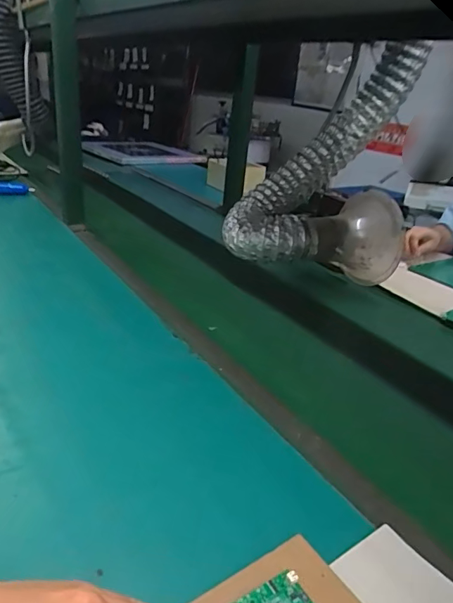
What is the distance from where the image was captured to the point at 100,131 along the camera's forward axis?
2504mm

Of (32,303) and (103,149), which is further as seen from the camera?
(103,149)

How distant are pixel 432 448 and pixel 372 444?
0.06 m

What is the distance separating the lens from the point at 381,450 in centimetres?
49.7

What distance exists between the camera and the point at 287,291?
0.85m

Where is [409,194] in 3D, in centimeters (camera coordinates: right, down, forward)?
(88.4, -51.9, 221.0)

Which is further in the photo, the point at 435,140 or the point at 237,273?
the point at 435,140

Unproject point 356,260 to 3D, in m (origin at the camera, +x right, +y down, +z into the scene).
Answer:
(0.229, -0.073, 0.805)

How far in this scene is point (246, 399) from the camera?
52.7 centimetres

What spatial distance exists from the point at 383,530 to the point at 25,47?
1.45 m

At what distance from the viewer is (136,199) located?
135.9 centimetres

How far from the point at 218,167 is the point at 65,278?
85.8 centimetres

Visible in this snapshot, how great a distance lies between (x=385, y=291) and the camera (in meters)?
0.83

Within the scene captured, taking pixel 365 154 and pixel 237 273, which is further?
pixel 365 154

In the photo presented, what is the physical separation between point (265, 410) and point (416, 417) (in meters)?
0.18

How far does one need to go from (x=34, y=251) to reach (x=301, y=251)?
0.51 m

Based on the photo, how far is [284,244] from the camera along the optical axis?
722mm

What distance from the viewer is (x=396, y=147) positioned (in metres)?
2.50

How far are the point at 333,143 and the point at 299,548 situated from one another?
2.209ft

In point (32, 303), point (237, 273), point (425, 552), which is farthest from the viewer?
point (237, 273)

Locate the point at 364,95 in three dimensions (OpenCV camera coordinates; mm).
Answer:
(242, -362, 803)

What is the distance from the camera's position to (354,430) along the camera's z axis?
520mm

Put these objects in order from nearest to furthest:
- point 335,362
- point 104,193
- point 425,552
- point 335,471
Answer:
point 425,552 < point 335,471 < point 335,362 < point 104,193
